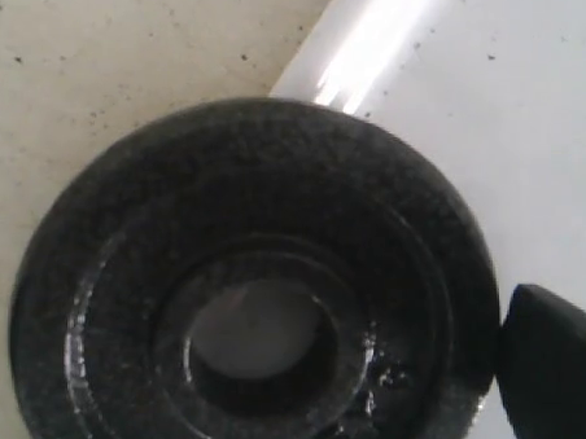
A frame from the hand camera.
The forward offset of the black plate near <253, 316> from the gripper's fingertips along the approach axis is 1.0 cm.
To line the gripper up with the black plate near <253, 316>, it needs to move 0.4 cm right.
